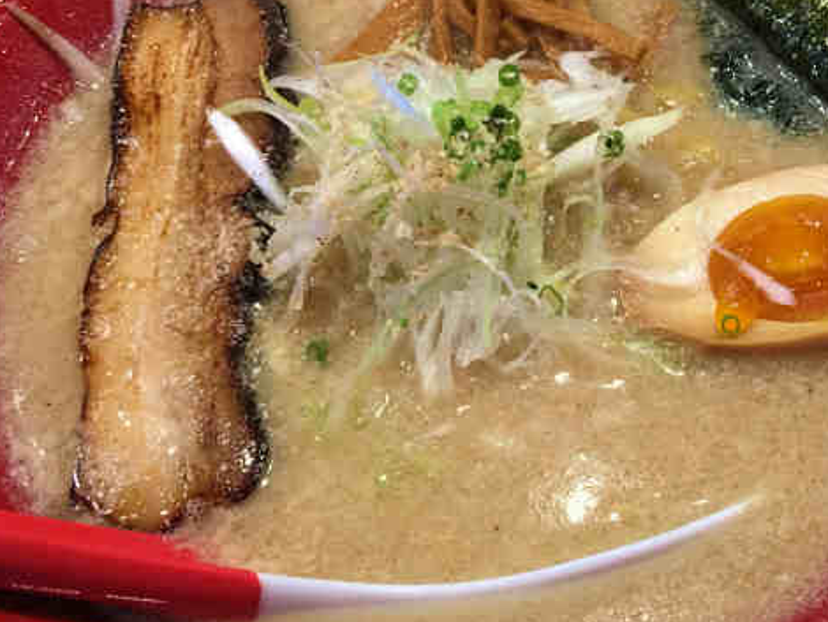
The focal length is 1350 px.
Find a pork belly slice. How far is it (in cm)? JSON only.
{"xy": [175, 273], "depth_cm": 24.8}
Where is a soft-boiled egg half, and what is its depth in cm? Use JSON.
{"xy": [788, 263], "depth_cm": 24.1}
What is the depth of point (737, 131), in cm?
27.5
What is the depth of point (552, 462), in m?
0.236
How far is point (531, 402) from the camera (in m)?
0.243
